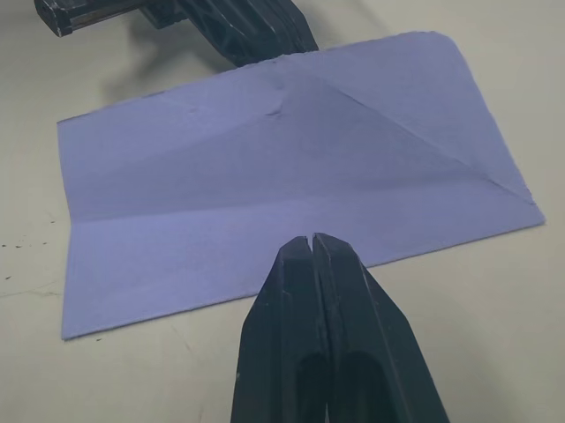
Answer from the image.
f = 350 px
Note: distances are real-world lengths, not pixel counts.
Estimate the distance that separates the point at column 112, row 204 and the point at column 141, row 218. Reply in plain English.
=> ~1.2 centimeters
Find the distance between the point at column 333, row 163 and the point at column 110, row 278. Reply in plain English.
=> Best guess: 8.0 centimeters.
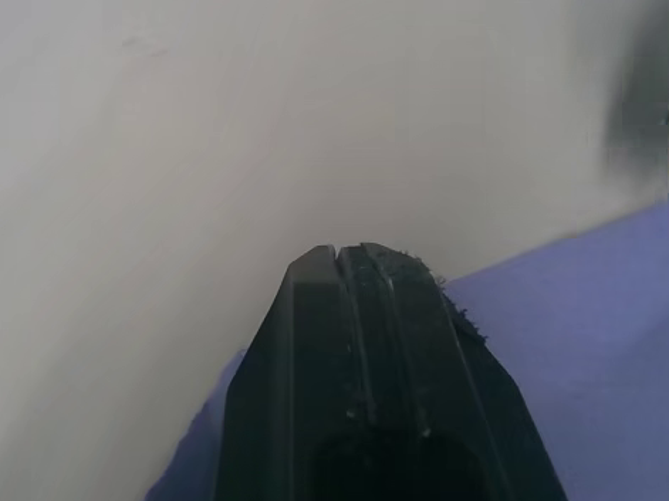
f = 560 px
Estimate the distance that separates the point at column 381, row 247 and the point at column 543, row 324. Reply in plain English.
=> ~3.0 centimeters
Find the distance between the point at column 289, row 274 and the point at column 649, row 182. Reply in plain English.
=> Best guess: 7.0 centimeters.
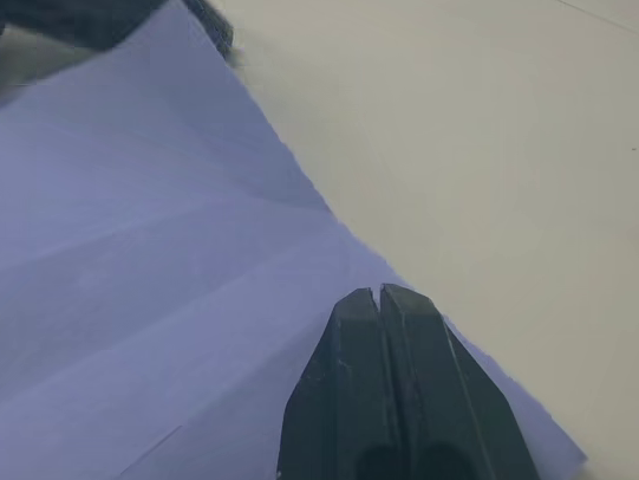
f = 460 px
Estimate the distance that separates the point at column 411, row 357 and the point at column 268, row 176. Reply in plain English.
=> ~7.2 centimeters
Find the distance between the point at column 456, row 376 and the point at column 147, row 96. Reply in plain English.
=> Best guess: 11.7 centimeters.
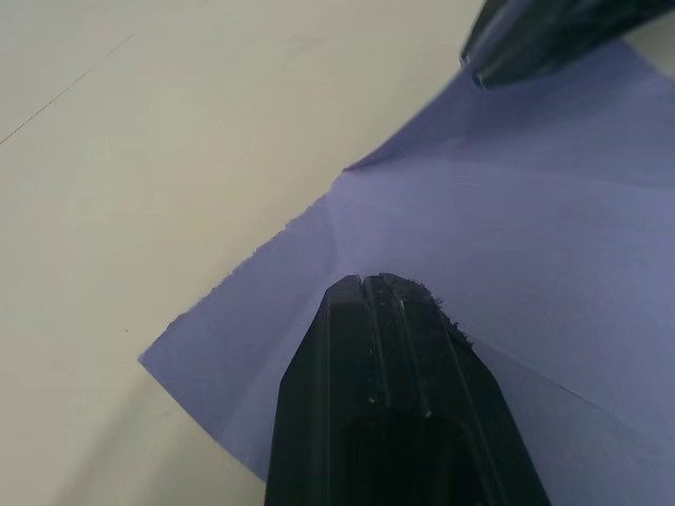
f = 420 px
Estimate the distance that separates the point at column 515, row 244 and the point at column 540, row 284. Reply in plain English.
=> ~1.3 centimeters
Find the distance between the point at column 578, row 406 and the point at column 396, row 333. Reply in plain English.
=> Best guess: 4.2 centimeters.
